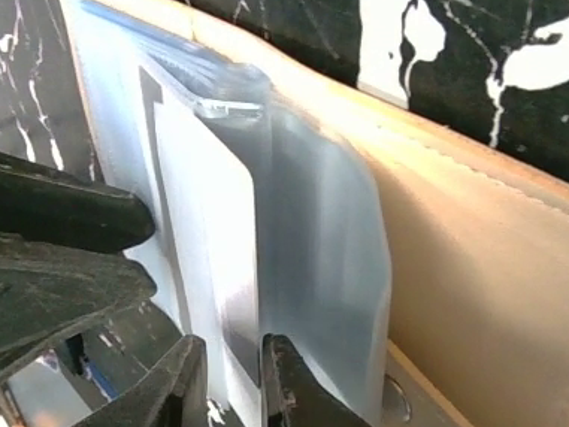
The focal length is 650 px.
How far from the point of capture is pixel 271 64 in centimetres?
12.7

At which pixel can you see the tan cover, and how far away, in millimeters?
(511, 265), 99 millimeters

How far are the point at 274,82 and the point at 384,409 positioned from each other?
0.070 meters

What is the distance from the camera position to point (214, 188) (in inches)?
5.29

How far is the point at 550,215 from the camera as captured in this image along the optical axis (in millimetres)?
91

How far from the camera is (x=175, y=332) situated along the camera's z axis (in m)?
0.241

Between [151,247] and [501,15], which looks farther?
[151,247]

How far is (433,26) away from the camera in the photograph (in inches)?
3.88

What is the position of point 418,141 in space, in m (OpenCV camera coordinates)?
(0.021, -0.011, 0.105)

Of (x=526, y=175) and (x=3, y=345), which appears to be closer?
(x=526, y=175)

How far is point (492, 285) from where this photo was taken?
0.339 feet

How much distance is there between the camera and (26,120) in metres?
0.270

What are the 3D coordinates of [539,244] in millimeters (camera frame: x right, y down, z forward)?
(36, 5, 93)

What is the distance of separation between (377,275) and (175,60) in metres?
0.064

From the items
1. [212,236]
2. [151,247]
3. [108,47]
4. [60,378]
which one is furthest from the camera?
[60,378]

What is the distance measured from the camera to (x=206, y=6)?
0.141 meters

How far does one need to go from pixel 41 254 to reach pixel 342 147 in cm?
7.6

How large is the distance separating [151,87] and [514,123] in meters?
0.084
